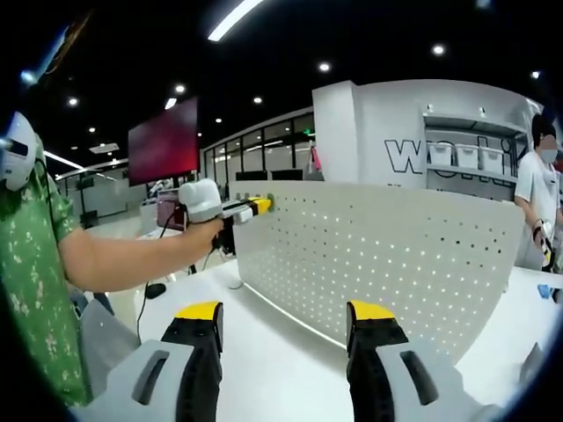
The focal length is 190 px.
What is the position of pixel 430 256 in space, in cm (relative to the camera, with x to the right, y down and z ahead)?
(20.7, 5.5, 20.0)

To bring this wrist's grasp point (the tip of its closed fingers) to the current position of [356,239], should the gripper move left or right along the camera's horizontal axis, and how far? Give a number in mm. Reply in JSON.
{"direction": "right", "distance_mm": 108}

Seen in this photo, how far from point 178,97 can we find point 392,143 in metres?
3.841

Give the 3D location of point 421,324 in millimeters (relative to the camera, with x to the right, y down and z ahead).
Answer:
(233, 183, 211)

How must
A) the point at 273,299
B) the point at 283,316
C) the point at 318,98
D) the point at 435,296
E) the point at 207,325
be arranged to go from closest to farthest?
the point at 207,325
the point at 435,296
the point at 283,316
the point at 273,299
the point at 318,98

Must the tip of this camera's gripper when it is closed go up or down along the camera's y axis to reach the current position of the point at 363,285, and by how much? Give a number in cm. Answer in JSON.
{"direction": "down", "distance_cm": 6.5}

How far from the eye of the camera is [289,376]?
282mm

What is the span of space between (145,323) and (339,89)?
3.162m

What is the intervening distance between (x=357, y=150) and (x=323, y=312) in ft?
8.046

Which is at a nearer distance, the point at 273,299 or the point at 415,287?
the point at 415,287

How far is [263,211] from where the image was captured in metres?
0.420

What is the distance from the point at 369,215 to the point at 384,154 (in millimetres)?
2558

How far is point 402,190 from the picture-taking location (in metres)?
0.220

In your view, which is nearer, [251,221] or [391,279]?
[391,279]

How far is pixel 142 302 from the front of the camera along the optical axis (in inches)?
18.61

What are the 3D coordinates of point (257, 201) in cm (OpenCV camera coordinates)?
(-6.3, -3.6, 41.9)

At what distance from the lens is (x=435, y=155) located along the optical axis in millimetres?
1382

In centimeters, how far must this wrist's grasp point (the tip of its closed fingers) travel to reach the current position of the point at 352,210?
19.8

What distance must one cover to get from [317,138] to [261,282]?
2687 mm

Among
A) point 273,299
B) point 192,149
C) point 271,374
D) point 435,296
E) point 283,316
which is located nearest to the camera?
point 435,296

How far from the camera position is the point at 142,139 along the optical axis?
2.366 ft

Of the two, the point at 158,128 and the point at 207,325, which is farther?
the point at 158,128

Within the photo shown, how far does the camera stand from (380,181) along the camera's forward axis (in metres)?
2.425

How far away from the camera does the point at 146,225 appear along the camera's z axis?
3.346 metres

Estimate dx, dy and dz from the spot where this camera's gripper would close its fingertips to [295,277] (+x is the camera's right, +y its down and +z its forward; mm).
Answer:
(13, 87, 299)

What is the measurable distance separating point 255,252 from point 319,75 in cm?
332.9

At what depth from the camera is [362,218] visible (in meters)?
0.276
